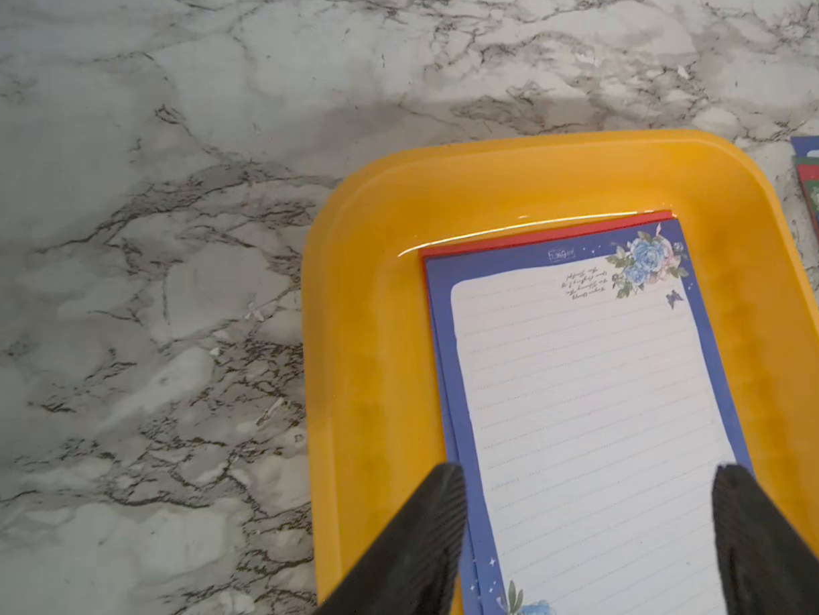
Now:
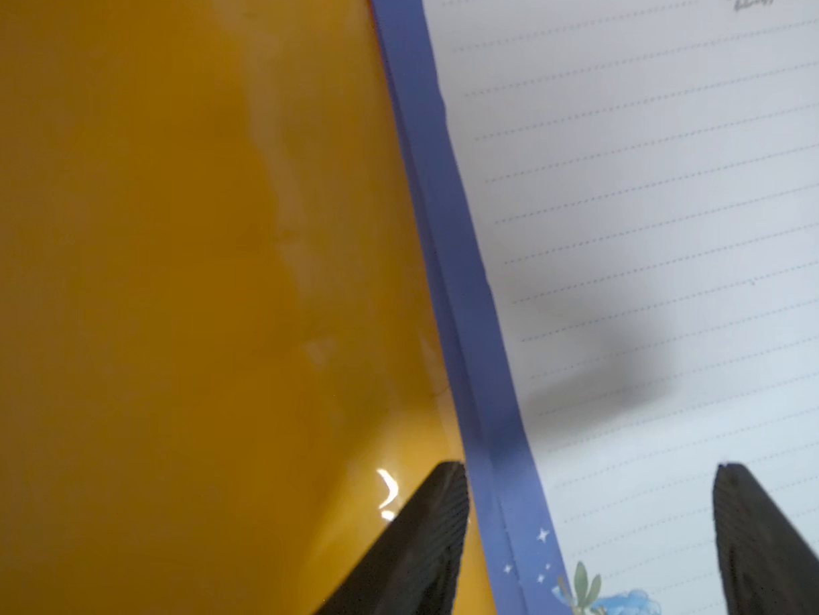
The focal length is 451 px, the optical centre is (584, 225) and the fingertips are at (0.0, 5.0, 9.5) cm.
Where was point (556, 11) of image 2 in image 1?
[503, 301]
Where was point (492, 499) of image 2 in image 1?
[468, 540]
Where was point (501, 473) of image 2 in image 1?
[472, 524]
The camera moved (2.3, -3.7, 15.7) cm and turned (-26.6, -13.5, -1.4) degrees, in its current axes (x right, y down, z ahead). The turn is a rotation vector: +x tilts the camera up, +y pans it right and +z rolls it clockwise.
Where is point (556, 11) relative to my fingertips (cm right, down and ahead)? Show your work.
Match in image 1: (503, 301)
Lens distortion: small, but non-square pixels can throw off triangulation
Depth ≈ 10.1 cm
Right of the camera ≈ -0.6 cm
Down from the camera ≈ -4.5 cm
From the fingertips = (right, down, depth) - fingertips = (-0.6, -4.5, 10.1) - (0.0, 5.0, 9.5) = (-0.6, -9.5, 0.6) cm
If I closed now, would that point be between the fingertips? no
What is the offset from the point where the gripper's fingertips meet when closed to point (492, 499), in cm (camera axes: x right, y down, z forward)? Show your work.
Match in image 1: (468, 540)
Lens distortion: small
Without the rotation = (468, 540) rotated by (26.6, 13.5, 1.4) degrees = (585, 285)
Parallax in y = 285 - 499 = -214 px
Pixels from centre = 285 - 225 = 60 px
Depth = (focal length * move down - pixels from centre * move ahead) / parallax = (451 * (-3.7) - 60 * 15.7) / (-214) = (-1668.7 - 942) / (-214) = -2610.7 / (-214) = 12.2 cm
Right of the camera ≈ -2.5 cm
Down from the camera ≈ 6.9 cm
From the fingertips = (right, down, depth) - fingertips = (-2.5, 6.9, 12.2) - (0.0, 5.0, 9.5) = (-2.5, 1.9, 2.7) cm
If I closed now, would that point be between the fingertips? no
